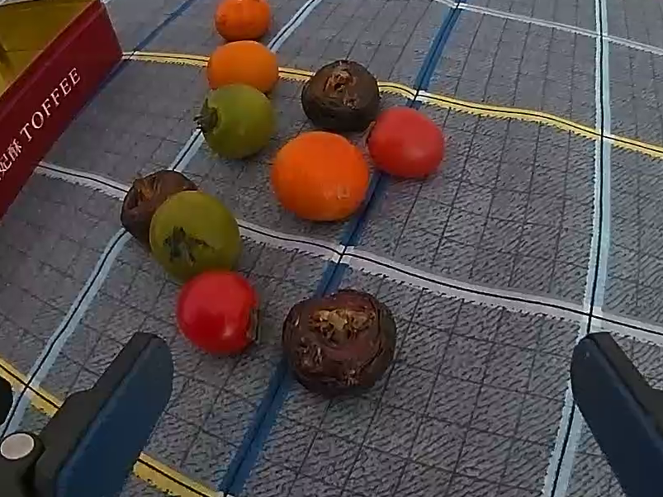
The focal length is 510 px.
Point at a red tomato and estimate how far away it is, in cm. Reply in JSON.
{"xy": [216, 305], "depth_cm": 16.8}
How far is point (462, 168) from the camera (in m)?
0.236
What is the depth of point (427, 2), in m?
0.337
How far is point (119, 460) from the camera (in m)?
0.074
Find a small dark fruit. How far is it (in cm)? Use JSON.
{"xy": [157, 186], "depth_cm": 21.0}
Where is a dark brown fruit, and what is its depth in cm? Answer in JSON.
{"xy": [340, 339], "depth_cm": 16.1}
